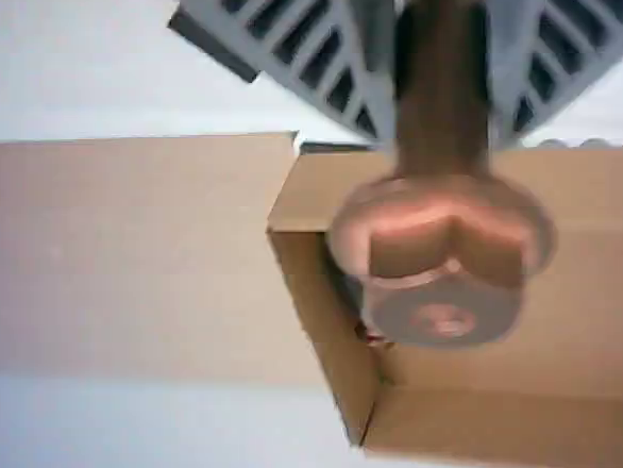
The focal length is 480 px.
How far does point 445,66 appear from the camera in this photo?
3.27 inches

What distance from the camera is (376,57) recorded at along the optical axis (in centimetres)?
7.8

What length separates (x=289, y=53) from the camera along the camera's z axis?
0.255 feet

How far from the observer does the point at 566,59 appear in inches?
2.89

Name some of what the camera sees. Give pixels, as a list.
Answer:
- bolt (439, 256)

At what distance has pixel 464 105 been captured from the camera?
8.1 centimetres

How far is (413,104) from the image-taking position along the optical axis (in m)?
0.083
